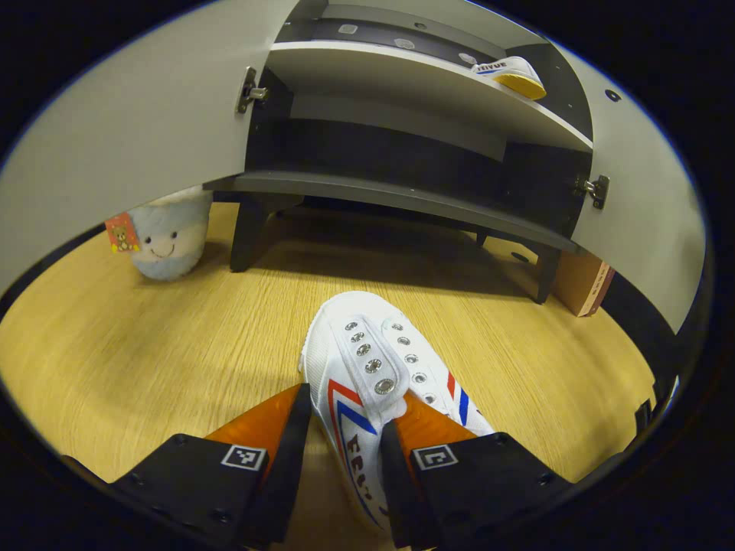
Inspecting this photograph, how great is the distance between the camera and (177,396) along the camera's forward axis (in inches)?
4.69

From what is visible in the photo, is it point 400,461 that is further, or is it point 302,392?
point 302,392

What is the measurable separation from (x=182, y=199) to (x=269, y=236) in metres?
0.207

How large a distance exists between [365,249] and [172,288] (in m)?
0.298

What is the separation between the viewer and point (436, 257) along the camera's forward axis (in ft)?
1.428

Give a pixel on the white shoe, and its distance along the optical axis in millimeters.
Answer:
[380,383], 121 millimeters

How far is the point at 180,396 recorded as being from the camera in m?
0.120

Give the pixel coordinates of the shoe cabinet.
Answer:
[387, 191]

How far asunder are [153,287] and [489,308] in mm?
443

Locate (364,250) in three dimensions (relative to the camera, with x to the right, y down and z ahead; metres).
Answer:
(-0.005, -0.046, 0.399)

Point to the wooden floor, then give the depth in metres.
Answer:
[158, 360], 0.138 metres

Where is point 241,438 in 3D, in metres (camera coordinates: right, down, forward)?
(-0.053, 0.082, 0.074)

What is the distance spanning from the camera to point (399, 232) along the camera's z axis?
0.515 meters

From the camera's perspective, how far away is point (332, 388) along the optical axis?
0.129 m

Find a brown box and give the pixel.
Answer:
(583, 283)

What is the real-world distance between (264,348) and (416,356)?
0.128 metres

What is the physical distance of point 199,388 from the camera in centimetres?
13.4

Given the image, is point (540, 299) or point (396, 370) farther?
point (540, 299)

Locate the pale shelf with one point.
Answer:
[403,80]

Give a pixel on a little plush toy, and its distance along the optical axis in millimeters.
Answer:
(169,233), 184 millimeters

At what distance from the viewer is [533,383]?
0.200m

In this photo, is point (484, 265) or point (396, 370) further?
point (484, 265)

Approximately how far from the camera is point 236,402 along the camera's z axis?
136 mm
